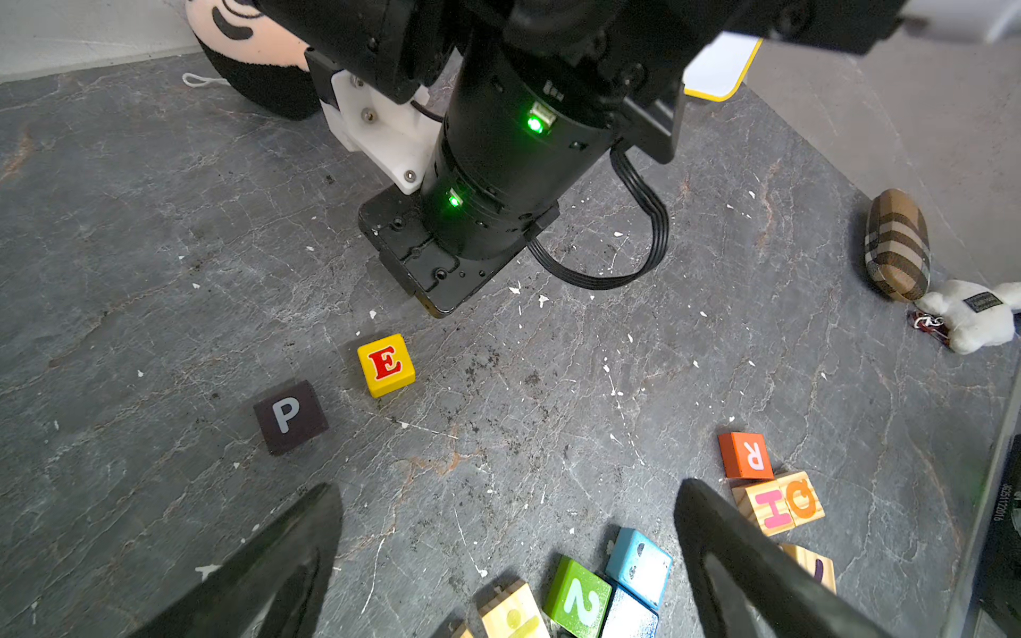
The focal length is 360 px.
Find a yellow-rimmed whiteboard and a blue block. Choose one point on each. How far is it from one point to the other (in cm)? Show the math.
Yellow-rimmed whiteboard: pixel (714, 74), depth: about 43.9 cm
Blue block: pixel (639, 565), depth: about 21.3 cm
Gap across the image: about 44.8 cm
Depth gap = 43.9 - 21.3 = 22.6 cm
Straight-line distance = sqrt(gap across the image^2 + depth gap^2) = sqrt(44.8^2 + 22.6^2) = 50.2 cm
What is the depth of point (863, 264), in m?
0.41
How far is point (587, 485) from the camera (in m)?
0.24
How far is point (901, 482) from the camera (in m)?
0.30
